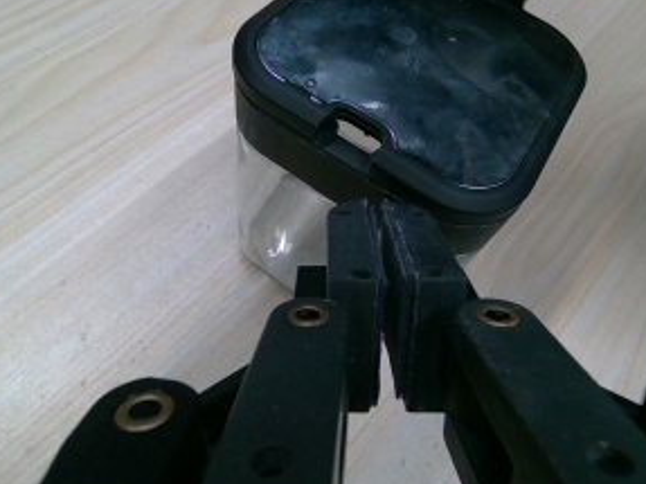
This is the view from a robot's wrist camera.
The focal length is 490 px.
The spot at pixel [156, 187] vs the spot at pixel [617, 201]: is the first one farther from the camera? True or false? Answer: false
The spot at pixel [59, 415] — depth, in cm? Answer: 14.8 cm or so.
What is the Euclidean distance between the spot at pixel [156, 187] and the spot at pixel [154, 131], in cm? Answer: Looks like 2.8 cm.
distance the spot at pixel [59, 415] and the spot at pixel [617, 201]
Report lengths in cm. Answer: ~23.7 cm
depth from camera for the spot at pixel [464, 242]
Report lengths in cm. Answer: That's 9.4 cm.
